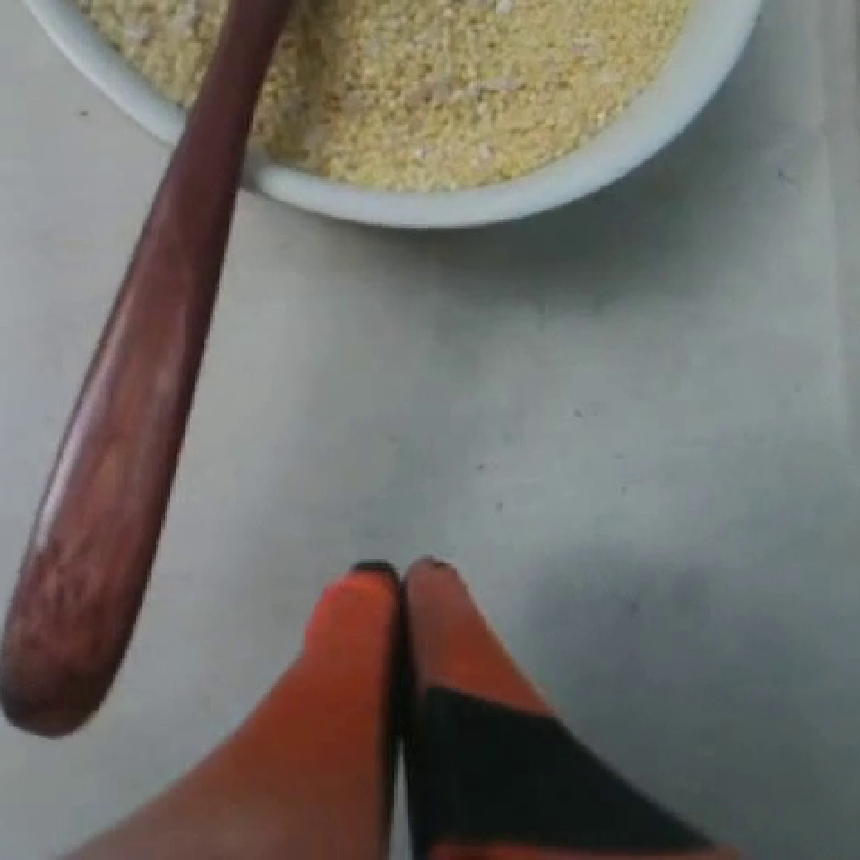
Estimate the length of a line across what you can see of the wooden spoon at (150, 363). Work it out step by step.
True size: about 1.2 cm
Edge pixels: (97, 347), (197, 377)
Size in pixels = sqrt((197 - 97)^2 + (377 - 347)^2) = 104 px
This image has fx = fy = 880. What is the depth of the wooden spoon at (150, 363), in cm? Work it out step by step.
Depth = focal length * true size / size in pixels = 880 * 1.2 / 104 = 10.2 cm
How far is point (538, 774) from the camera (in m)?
0.07
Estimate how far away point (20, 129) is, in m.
0.17
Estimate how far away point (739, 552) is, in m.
0.19
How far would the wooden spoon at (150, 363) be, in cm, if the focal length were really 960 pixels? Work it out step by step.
Depth = focal length * true size / size in pixels = 960 * 1.2 / 104 = 11.1 cm
